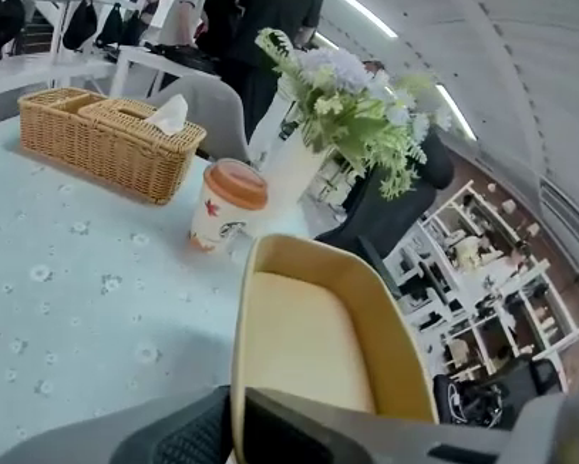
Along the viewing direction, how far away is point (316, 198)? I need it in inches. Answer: 125.3 in
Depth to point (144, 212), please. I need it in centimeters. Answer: 27.2 cm
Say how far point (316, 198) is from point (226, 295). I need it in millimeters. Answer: 3013 mm
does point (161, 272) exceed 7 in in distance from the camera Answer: yes
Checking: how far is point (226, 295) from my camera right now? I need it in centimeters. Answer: 26.1 cm
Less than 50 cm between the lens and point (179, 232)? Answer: yes
